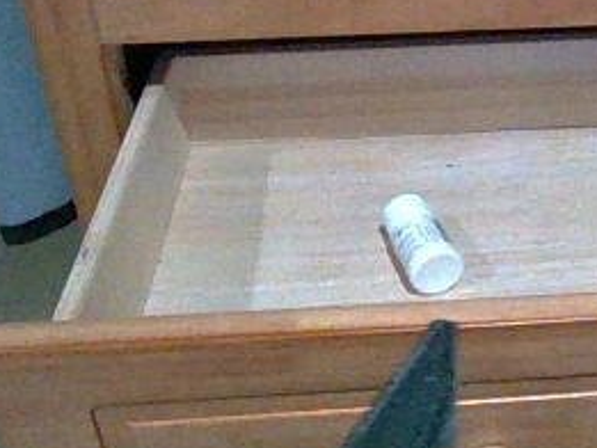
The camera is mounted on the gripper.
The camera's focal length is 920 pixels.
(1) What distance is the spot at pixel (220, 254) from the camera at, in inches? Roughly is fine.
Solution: Around 20 inches
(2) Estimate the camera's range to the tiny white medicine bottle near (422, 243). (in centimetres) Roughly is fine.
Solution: Around 46 centimetres
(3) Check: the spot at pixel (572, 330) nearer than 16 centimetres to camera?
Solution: No
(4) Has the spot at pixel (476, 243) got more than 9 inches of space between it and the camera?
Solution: Yes
